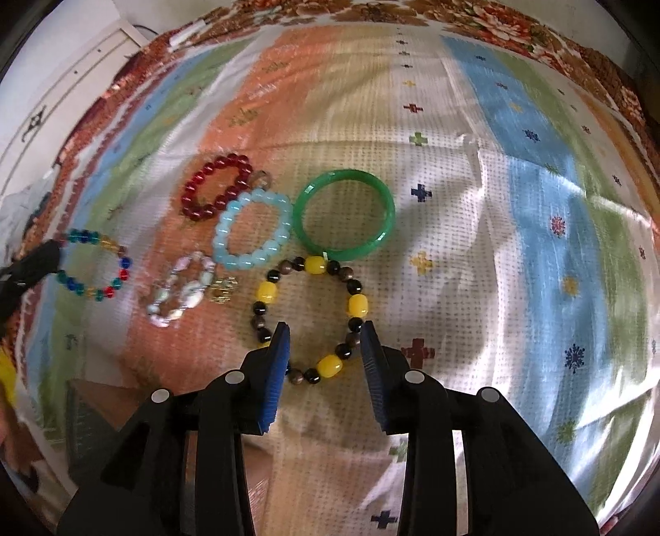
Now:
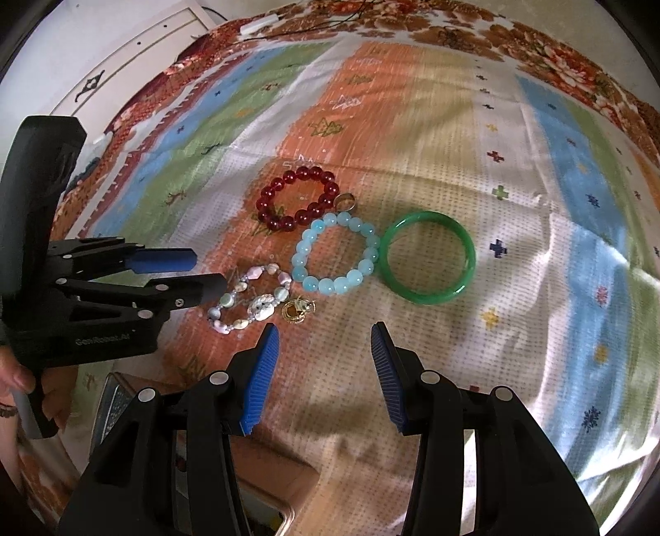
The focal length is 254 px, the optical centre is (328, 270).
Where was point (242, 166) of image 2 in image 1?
[169, 169]
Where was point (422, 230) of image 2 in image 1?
[336, 190]
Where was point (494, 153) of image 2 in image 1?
[411, 106]
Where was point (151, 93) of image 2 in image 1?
[91, 119]
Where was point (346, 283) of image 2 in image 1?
[263, 255]
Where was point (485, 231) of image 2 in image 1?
[404, 177]
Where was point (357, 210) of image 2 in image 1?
[271, 184]
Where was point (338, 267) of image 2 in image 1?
[257, 242]
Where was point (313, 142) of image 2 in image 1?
[231, 132]
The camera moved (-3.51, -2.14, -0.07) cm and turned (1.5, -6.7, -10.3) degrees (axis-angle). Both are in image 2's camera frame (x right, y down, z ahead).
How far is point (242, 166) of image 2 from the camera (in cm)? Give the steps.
Same point in image 1: (169, 169)
Lens distortion: too large to triangulate
Depth ≈ 25.2 cm
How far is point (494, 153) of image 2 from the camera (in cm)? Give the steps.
Same point in image 1: (411, 106)
Lens distortion: too large to triangulate
Depth ≈ 20.3 cm
